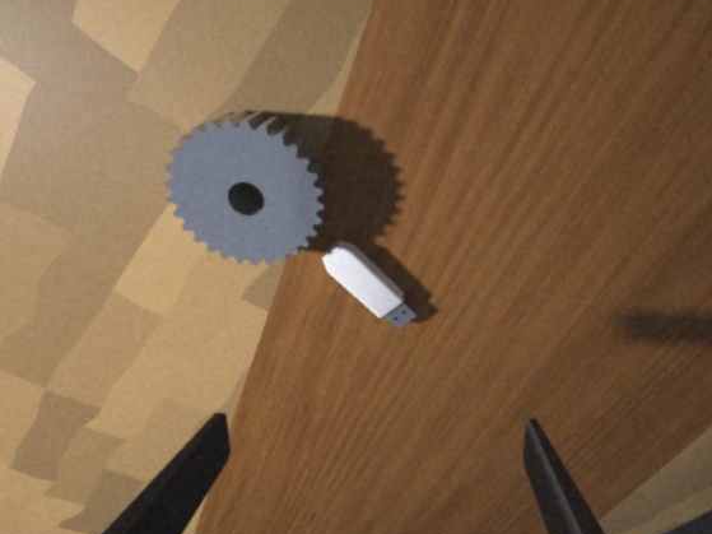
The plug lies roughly 77 mm from the fingertips.
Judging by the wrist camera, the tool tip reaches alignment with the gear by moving up.
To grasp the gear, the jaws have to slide left.
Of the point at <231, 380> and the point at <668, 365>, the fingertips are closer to the point at <231, 380>.
